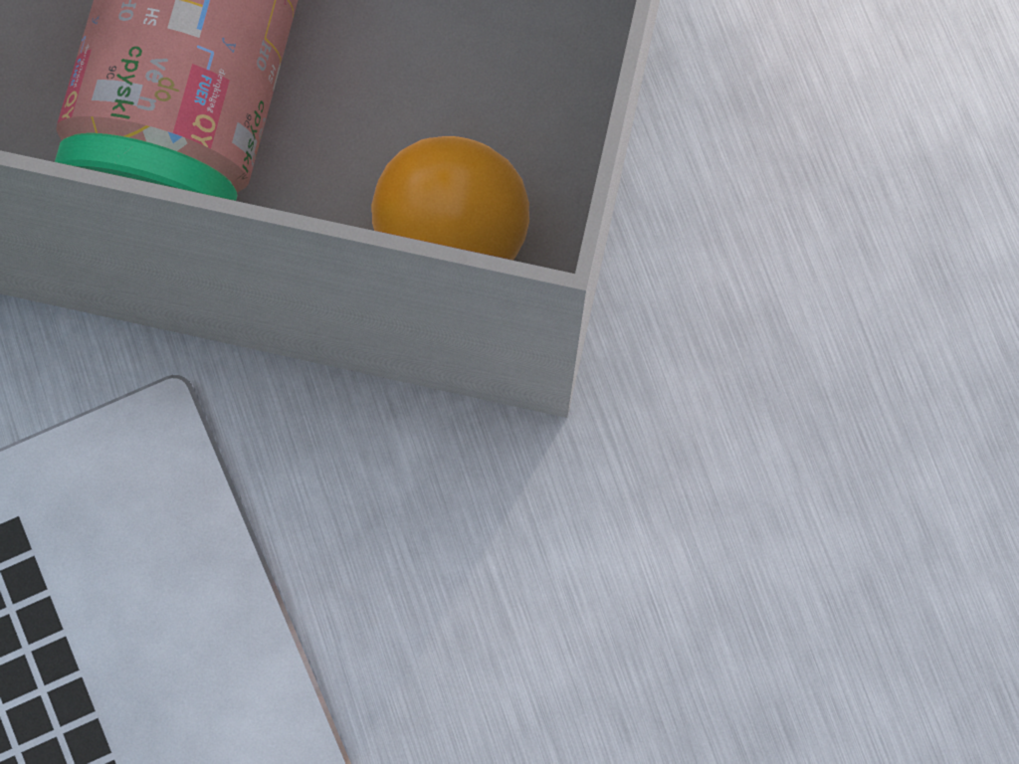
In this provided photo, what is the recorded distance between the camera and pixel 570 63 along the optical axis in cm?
80.0

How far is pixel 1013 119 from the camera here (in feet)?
2.61

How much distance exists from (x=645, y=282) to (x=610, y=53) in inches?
4.38

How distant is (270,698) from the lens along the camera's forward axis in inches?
28.77

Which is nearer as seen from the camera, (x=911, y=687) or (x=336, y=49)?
(x=911, y=687)

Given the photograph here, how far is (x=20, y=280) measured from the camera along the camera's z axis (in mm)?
740

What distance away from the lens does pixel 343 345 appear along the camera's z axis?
2.371ft

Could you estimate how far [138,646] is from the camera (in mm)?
736

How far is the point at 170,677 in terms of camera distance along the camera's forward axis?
2.404 ft

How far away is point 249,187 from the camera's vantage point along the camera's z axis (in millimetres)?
788

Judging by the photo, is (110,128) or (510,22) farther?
(510,22)

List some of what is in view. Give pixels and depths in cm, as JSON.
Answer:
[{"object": "jar", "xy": [174, 91], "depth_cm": 71.0}]

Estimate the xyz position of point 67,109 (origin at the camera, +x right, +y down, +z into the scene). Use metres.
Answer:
(-0.187, -0.115, 0.723)

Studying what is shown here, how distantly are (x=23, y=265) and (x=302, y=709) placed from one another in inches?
8.69

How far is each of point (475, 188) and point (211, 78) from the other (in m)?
0.12

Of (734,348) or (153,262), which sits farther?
(734,348)

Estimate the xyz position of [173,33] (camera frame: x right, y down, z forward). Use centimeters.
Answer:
(-14.0, -14.6, 71.4)

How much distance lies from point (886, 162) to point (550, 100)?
15.8 cm
